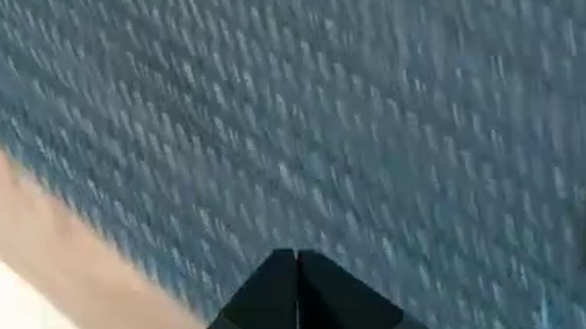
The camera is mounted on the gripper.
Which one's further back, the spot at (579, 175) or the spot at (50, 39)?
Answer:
the spot at (50, 39)
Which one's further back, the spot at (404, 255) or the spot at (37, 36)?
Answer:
the spot at (37, 36)
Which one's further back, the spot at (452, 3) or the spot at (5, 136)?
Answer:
the spot at (5, 136)
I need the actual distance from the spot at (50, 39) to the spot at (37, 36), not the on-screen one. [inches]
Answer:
0.2 inches
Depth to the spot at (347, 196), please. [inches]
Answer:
5.1 inches
